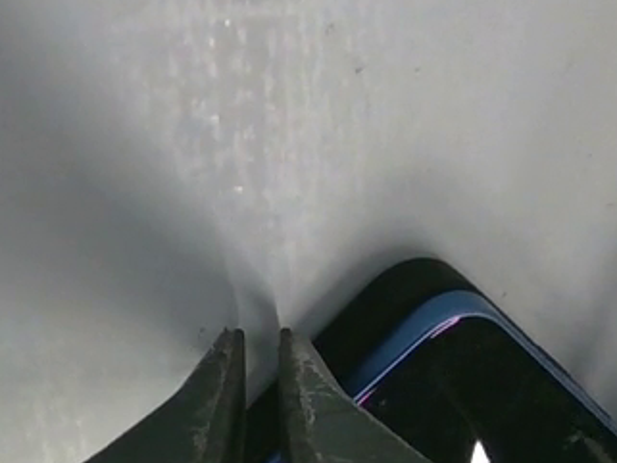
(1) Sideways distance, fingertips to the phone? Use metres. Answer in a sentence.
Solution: The arm's lateral step to align the jaws with the phone is 0.033 m to the right.
